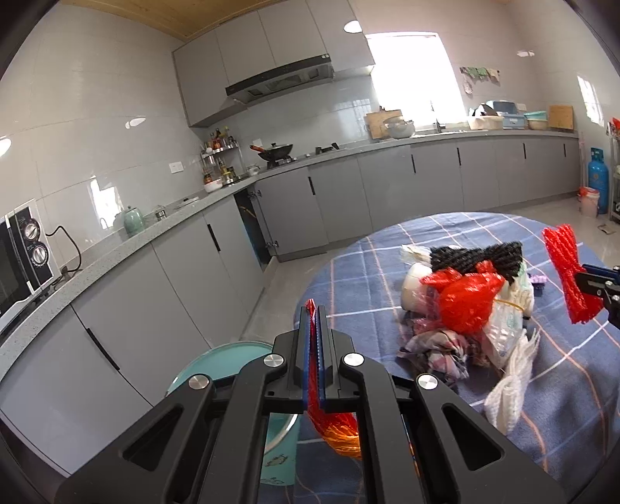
<question>Give me the depth of pixel (148, 190).</question>
<answer>1.36 metres</answer>
<question>Give me the depth of the round pale green bin at (221, 363).</question>
<answer>0.37 metres</answer>
<question>Give me the depth of pixel (149, 285).</question>
<answer>0.68 metres</answer>
<question>Give me the depth of the red plastic bag at (463, 301).</question>
<answer>0.18 metres</answer>
<question>Give me the depth of pixel (275, 115).</question>
<answer>2.08 metres</answer>
<question>Give me the depth of pixel (379, 68).</question>
<answer>1.78 metres</answer>
